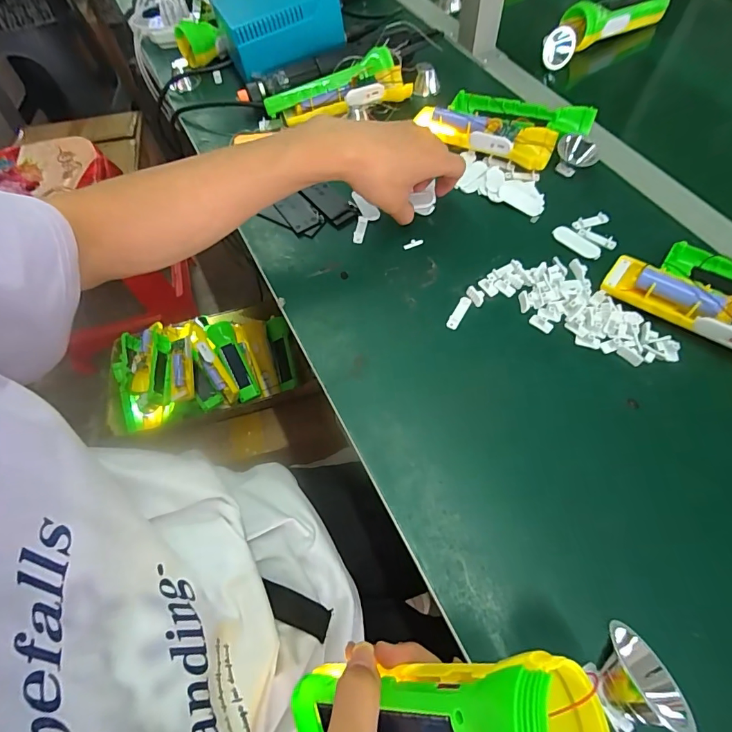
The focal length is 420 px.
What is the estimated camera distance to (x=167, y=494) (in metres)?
0.317

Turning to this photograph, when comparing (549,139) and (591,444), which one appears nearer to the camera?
(591,444)

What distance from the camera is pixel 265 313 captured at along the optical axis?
36.12 inches

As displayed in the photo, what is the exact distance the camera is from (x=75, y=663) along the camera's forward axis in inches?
7.94

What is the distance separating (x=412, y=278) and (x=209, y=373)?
538mm

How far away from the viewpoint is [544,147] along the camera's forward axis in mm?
470

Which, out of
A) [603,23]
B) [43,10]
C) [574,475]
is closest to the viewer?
[574,475]

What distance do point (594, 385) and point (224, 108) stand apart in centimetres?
55.1

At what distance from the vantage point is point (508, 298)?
1.297 feet

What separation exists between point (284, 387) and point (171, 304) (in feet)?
2.023

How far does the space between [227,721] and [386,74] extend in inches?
25.61

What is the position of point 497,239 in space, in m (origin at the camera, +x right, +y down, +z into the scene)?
(0.135, -0.131, 0.433)

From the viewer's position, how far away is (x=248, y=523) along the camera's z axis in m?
0.375

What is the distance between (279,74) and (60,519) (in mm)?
556

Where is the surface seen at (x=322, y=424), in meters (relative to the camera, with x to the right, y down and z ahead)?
(-0.094, 0.126, 0.905)

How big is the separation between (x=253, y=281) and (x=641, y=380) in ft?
3.914

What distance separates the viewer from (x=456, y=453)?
33.8cm

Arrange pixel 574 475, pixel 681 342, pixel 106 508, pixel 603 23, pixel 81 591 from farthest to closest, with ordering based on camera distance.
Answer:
1. pixel 603 23
2. pixel 681 342
3. pixel 574 475
4. pixel 106 508
5. pixel 81 591

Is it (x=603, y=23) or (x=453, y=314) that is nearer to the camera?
(x=453, y=314)

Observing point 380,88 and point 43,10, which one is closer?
point 380,88

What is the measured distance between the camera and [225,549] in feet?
1.052

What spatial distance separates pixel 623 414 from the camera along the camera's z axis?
34.1 centimetres

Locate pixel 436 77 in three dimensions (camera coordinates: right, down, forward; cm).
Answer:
(9.5, -38.8, 56.6)
